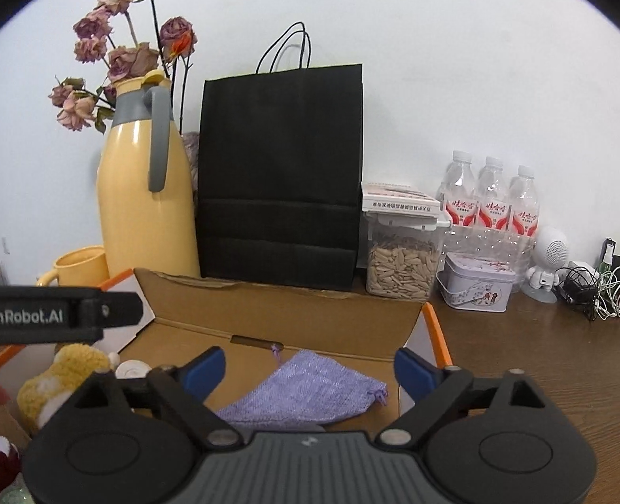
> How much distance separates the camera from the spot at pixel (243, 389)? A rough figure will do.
9 inches.
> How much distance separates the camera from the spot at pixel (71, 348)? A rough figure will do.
7 inches.
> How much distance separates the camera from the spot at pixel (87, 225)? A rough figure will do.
26 inches.
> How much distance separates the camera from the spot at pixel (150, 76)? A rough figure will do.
10 inches.
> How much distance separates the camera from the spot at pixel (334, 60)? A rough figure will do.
17 inches.
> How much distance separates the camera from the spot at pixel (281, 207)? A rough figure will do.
17 inches.
